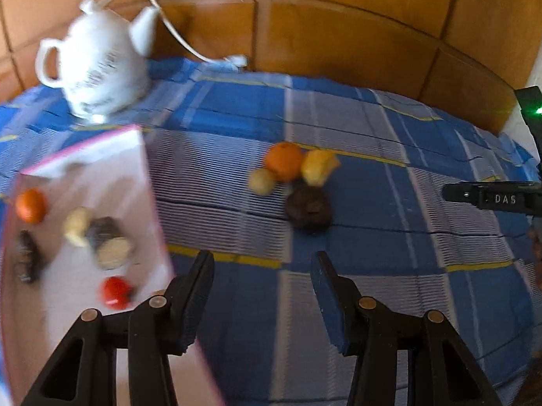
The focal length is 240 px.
Prompt: To focus on the small tan fruit at 262,180 instead of the red tomato at 117,291, should a photographer set the lens farther or nearer?
Response: farther

Prompt: If you crop this photo a little at a time from the bottom edge, which of the white electric kettle or the yellow fruit at 318,165 gets cut off first?
Response: the yellow fruit

Prompt: Were the white electric kettle and the dark round fruit at 308,208 swapped, would the camera then see the dark round fruit at 308,208 to the right or left of the white electric kettle?
Response: left

Prompt: If I put my fingers on the right side of the yellow fruit at 318,165, from the camera's view, are they between the yellow fruit at 318,165 and the white electric kettle?
Response: no

Prompt: If rows were numbered upward starting from the bottom edge, which of the red tomato at 117,291 or the dark round fruit at 308,208 would be in a lower-numbered row?
Response: the red tomato

Prompt: A laser rangefinder at the camera fires one pulse that strikes both the red tomato at 117,291 and the dark round fruit at 308,208. Does the reflection off the red tomato at 117,291 come back later?
Response: no

